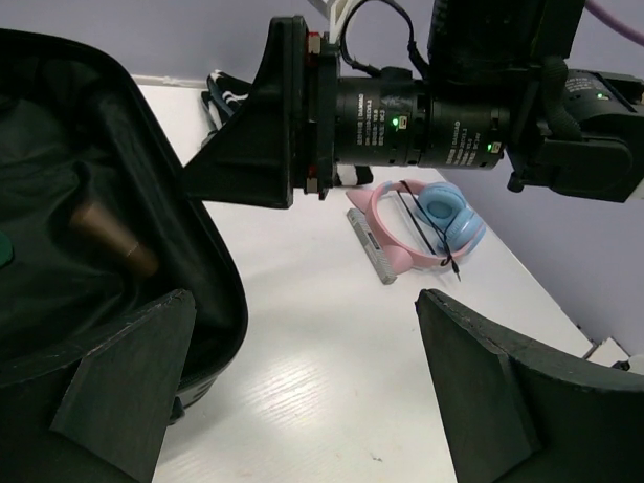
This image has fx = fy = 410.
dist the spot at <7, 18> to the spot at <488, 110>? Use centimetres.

61.6 centimetres.

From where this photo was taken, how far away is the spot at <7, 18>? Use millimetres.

527 millimetres.

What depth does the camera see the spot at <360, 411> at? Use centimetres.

44.3 centimetres.

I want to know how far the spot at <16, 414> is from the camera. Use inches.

2.4 inches.

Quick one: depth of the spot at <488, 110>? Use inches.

9.2 inches.

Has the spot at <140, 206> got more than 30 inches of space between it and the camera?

No.

